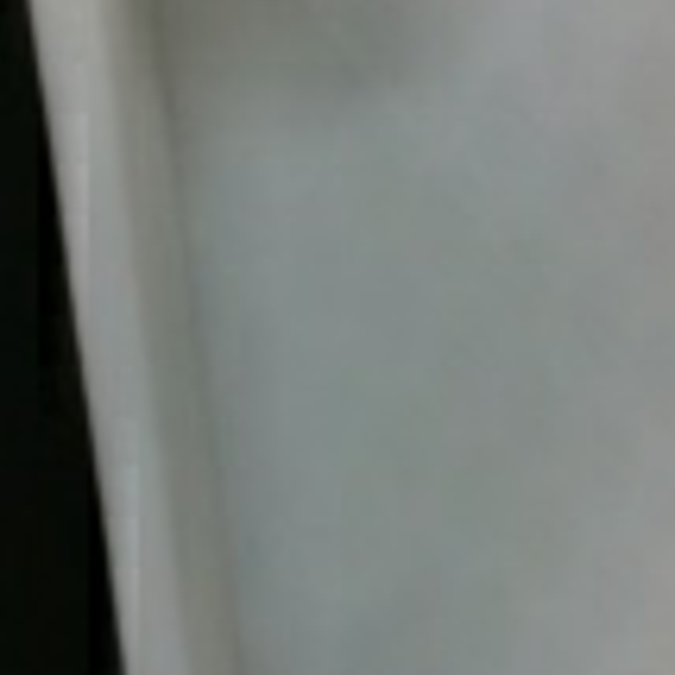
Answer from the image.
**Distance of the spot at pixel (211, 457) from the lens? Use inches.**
5.1 inches

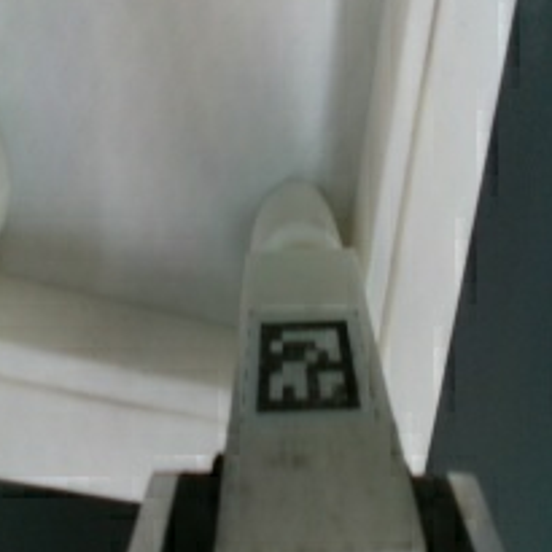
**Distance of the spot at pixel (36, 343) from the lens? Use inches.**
5.4 inches

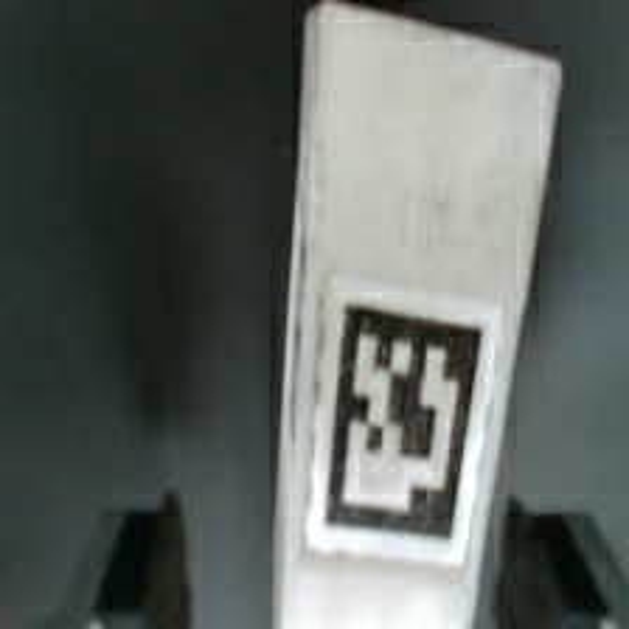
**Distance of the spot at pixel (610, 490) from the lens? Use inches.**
4.2 inches

